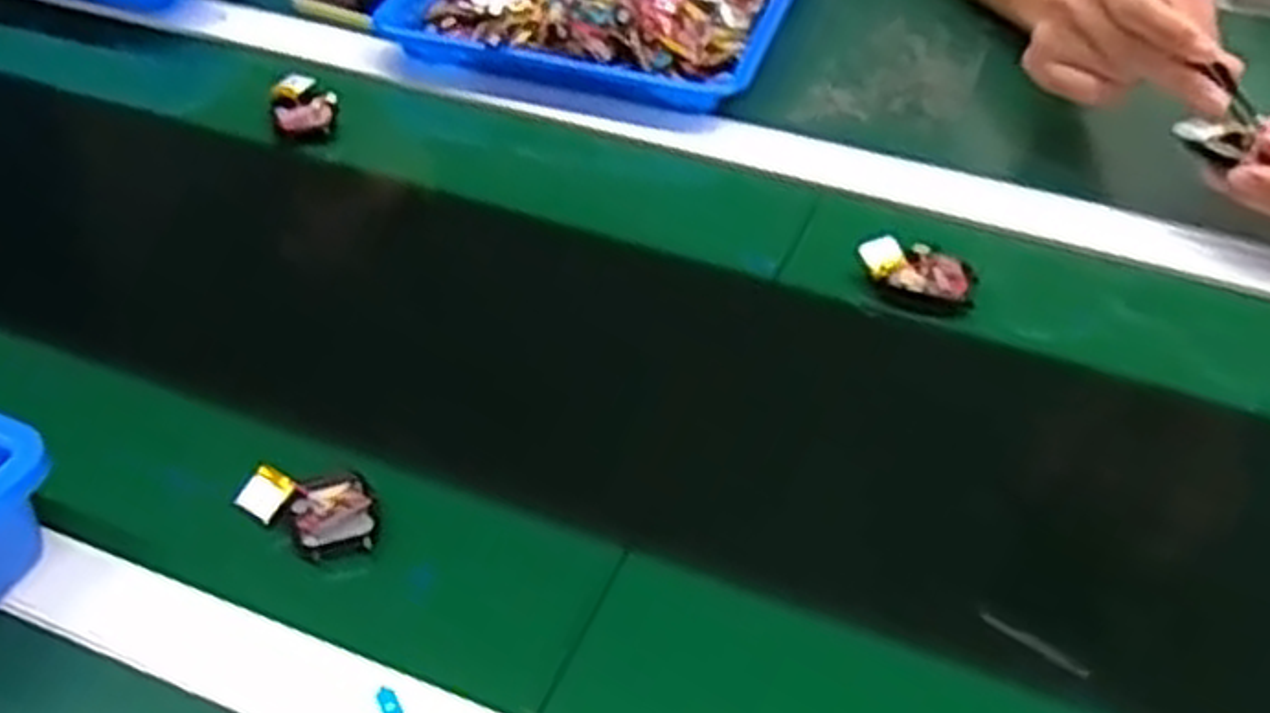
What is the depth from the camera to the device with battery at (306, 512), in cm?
56.3
